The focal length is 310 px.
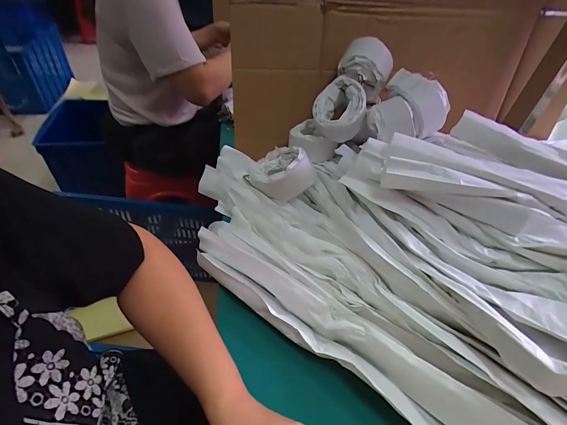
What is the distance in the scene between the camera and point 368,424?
1.138 ft

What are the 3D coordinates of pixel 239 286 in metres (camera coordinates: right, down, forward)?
(-0.061, 0.103, 0.430)

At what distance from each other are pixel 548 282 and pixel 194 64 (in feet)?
2.612

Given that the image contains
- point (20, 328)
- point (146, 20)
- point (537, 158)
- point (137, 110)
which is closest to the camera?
point (20, 328)

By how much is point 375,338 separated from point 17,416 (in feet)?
1.067

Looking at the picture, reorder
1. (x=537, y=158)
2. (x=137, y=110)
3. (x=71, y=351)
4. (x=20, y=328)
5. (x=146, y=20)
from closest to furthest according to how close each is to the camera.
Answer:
(x=20, y=328), (x=71, y=351), (x=537, y=158), (x=146, y=20), (x=137, y=110)

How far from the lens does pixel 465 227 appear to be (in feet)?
1.382

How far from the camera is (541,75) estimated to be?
0.575m

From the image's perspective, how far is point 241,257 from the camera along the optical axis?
1.487 feet

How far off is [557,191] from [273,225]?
0.380m

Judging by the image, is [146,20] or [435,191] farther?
[146,20]

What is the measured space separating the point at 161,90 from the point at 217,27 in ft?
1.309

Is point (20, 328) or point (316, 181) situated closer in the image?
point (20, 328)

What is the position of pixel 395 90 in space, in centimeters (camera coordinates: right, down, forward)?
(18.6, -20.1, 51.2)

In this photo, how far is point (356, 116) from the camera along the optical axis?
0.493 m

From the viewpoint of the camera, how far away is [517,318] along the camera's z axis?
1.065 feet

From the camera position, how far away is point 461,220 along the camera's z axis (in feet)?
1.378

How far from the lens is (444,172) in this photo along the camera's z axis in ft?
1.295

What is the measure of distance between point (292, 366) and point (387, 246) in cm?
19.9

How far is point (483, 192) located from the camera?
1.287 ft

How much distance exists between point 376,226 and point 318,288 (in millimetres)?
122

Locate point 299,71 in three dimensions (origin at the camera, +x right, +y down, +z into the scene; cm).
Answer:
(3.2, -28.2, 62.2)

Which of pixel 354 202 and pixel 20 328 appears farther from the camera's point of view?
pixel 354 202
